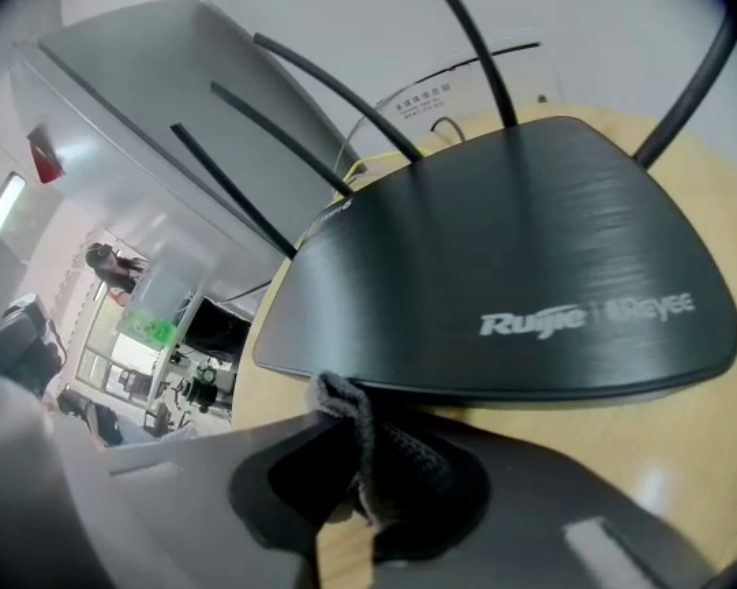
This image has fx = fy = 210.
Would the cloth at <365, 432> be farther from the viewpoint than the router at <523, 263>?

yes

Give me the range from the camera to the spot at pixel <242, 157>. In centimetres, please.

34.3 cm

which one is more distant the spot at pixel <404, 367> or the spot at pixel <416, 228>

the spot at pixel <416, 228>

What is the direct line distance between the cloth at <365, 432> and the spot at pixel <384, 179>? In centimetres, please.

18.8 cm

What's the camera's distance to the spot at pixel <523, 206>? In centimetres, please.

7.3 cm

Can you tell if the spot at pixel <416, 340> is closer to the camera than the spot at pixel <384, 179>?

yes

